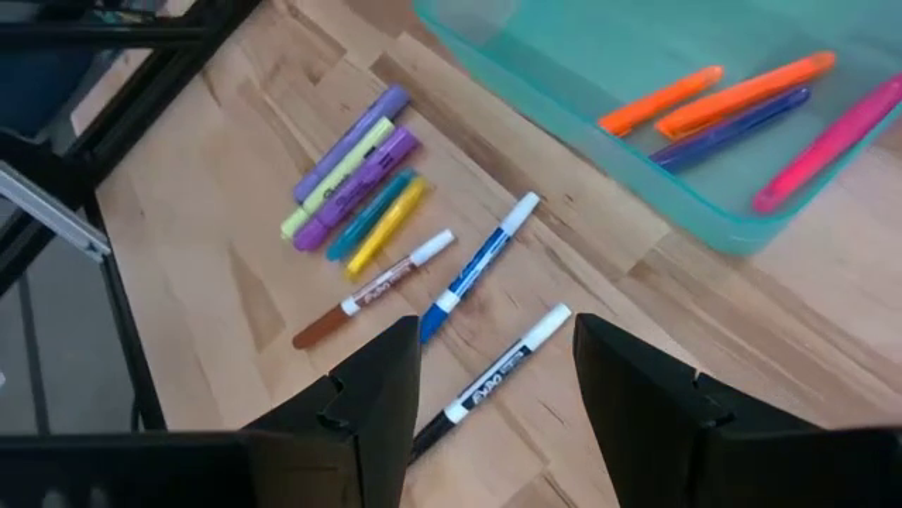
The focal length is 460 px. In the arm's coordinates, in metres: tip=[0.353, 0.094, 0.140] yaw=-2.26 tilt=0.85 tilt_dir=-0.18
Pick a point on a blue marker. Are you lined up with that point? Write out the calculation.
Blue marker: at (437, 315)
Going straight down, the gripper lands at: (622, 381)
Error right in the picture ≈ -0.099 m
Error up in the picture ≈ 0.042 m
Picture right, in the arm's axes = (cos(yaw), sin(yaw)) = (cos(-2.26), sin(-2.26)) = (-0.636, -0.772)
Picture up, in the arm's axes = (-sin(yaw), cos(yaw)) = (0.772, -0.636)
Move = error right · picture right + error up · picture up = -0.099 · (-0.636, -0.772) + 0.042 · (0.772, -0.636) = (0.095, 0.050) m
New position = tip + move = (0.353, 0.094) + (0.095, 0.050) = (0.448, 0.144) m
Length of the move = √(0.095² + 0.050²) = 0.107 m
Lined up (within 0.02 m)? 0.107 ≥ 0.02, so no
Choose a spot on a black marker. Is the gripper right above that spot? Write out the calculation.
Black marker: at (477, 392)
Going straight down, the gripper lands at: (622, 381)
Error right in the picture ≈ -0.074 m
Error up in the picture ≈ -0.004 m
Picture right, in the arm's axes = (cos(yaw), sin(yaw)) = (cos(-2.26), sin(-2.26)) = (-0.636, -0.772)
Picture up, in the arm's axes = (-sin(yaw), cos(yaw)) = (0.772, -0.636)
Move = error right · picture right + error up · picture up = -0.074 · (-0.636, -0.772) + (-0.004) · (0.772, -0.636) = (0.044, 0.060) m
New position = tip + move = (0.353, 0.094) + (0.044, 0.060) = (0.397, 0.154) m
Length of the move = √(0.044² + 0.060²) = 0.074 m
Lined up (within 0.02 m)? 0.074 ≥ 0.02, so no
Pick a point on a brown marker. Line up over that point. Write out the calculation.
Brown marker: at (402, 268)
Going straight down, the gripper lands at: (622, 381)
Error right in the picture ≈ -0.126 m
Error up in the picture ≈ 0.075 m
Picture right, in the arm's axes = (cos(yaw), sin(yaw)) = (cos(-2.26), sin(-2.26)) = (-0.636, -0.772)
Picture up, in the arm's axes = (-sin(yaw), cos(yaw)) = (0.772, -0.636)
Move = error right · picture right + error up · picture up = -0.126 · (-0.636, -0.772) + 0.075 · (0.772, -0.636) = (0.138, 0.050) m
New position = tip + move = (0.353, 0.094) + (0.138, 0.050) = (0.491, 0.144) m
Length of the move = √(0.138² + 0.050²) = 0.147 m
Lined up to begin with (within 0.02 m)? 0.147 ≥ 0.02, so no
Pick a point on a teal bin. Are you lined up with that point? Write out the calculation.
Teal bin: at (571, 57)
Going straight down, the gripper lands at: (622, 381)
Error right in the picture ≈ -0.007 m
Error up in the picture ≈ 0.210 m
Picture right, in the arm's axes = (cos(yaw), sin(yaw)) = (cos(-2.26), sin(-2.26)) = (-0.636, -0.772)
Picture up, in the arm's axes = (-sin(yaw), cos(yaw)) = (0.772, -0.636)
Move = error right · picture right + error up · picture up = -0.007 · (-0.636, -0.772) + 0.210 · (0.772, -0.636) = (0.167, -0.128) m
New position = tip + move = (0.353, 0.094) + (0.167, -0.128) = (0.520, -0.034) m
Length of the move = √(0.167² + (-0.128)²) = 0.210 m
Lined up (within 0.02 m)? 0.210 ≥ 0.02, so no
